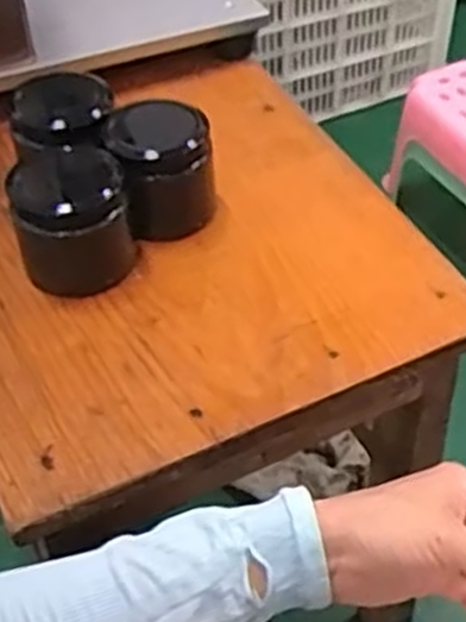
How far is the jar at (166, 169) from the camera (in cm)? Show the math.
Edge pixels: (159, 99), (159, 240)
True span ≈ 9.1 cm
Span in the image = 240 - 99 = 141 px
Focal length ≈ 910 px
Distance = focal length * true span / span in the image = 910 * 9.1 / 141 = 58.7 cm
